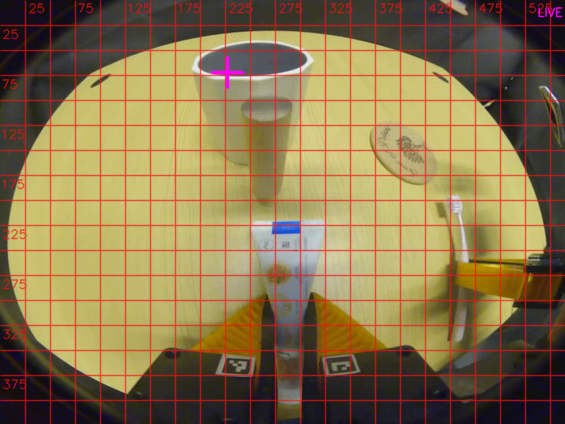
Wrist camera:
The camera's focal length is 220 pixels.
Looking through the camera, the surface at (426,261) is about 16.6 cm away.
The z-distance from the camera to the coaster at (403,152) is 20.1 cm.
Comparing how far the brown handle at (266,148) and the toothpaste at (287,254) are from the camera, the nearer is the brown handle.
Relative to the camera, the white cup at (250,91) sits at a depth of 9.9 cm.
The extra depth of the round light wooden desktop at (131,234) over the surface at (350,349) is 7.7 cm.
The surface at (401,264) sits 16.3 cm from the camera.
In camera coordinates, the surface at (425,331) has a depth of 14.2 cm.
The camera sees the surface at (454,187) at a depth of 19.9 cm.
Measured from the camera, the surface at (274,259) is 14.4 cm away.
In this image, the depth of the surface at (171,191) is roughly 17.0 cm.
